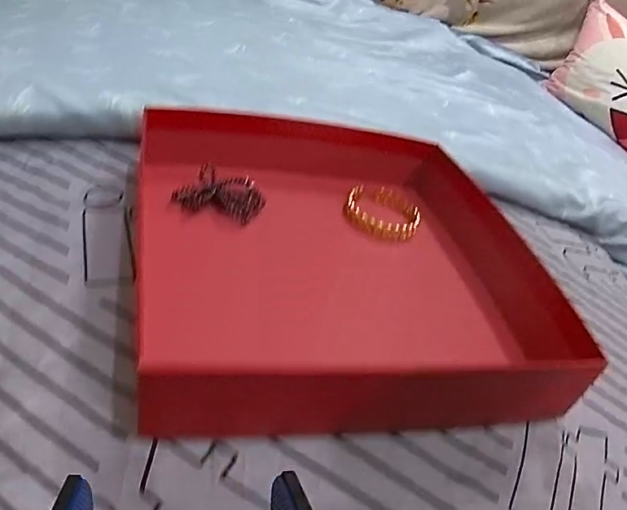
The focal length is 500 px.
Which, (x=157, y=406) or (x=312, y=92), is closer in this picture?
(x=157, y=406)

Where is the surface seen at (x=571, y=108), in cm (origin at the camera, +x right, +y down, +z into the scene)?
(60.4, -35.2, 101.1)

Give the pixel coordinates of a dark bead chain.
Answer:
(220, 200)

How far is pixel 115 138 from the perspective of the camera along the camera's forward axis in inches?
14.86

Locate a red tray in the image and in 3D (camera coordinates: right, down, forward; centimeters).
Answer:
(357, 390), at (1.8, 5.2, 19.1)

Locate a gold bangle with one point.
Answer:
(383,214)

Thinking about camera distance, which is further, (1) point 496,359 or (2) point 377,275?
(2) point 377,275

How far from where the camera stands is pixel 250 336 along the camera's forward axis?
0.246 meters

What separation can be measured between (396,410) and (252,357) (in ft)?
0.242

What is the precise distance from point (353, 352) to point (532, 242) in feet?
0.861

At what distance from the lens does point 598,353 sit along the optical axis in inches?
9.48

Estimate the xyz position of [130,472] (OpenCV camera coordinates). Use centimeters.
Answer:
(-6.9, 8.4, 17.2)

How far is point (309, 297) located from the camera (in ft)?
0.930

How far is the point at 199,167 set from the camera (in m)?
0.369

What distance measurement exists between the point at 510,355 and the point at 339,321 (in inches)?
4.50

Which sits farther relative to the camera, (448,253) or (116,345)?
(448,253)

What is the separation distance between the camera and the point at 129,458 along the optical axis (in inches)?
6.97

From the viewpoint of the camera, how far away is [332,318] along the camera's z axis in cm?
27.5

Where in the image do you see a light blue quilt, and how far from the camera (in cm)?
[220, 44], 55.0 cm

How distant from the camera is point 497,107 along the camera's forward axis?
2.237ft

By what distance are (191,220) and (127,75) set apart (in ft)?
0.624
